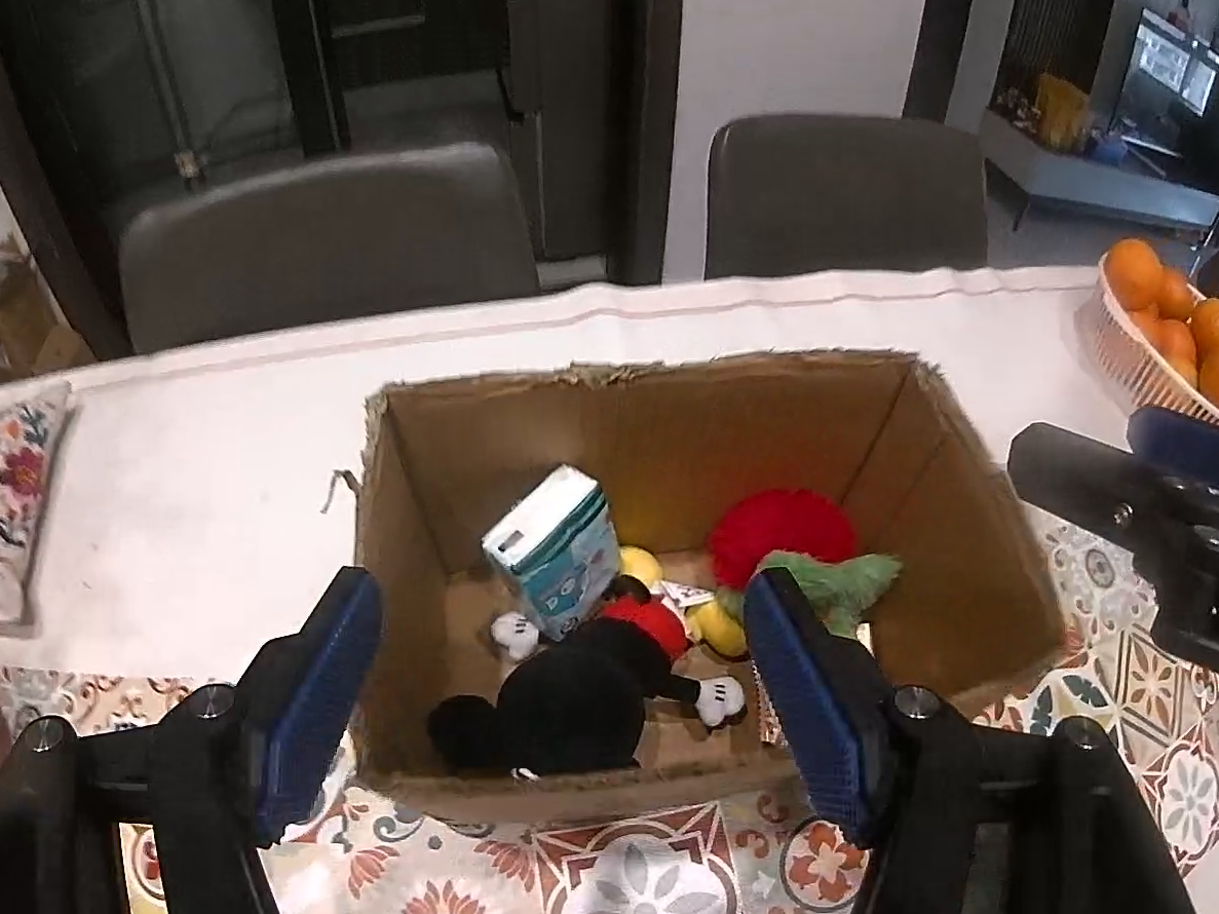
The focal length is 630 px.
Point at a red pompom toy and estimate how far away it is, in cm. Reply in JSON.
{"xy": [781, 532], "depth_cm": 28.9}
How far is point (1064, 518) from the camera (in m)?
0.107
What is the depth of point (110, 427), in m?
0.429
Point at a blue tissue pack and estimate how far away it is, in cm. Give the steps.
Pixel: (556, 563)
Edge pixels: (515, 589), (609, 510)
Span in pixels = √((609 − 515)² + (589 − 510)²) = 123 px
Actual span ≈ 5.3 cm
Distance from the camera = focal length × actual span ÷ span in pixels = 630 × 5.3 ÷ 123 = 27.1 cm
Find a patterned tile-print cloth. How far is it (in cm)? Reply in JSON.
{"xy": [653, 897], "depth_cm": 22.9}
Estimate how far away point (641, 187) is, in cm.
135.0
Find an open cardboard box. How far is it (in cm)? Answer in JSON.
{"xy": [981, 527], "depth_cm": 20.8}
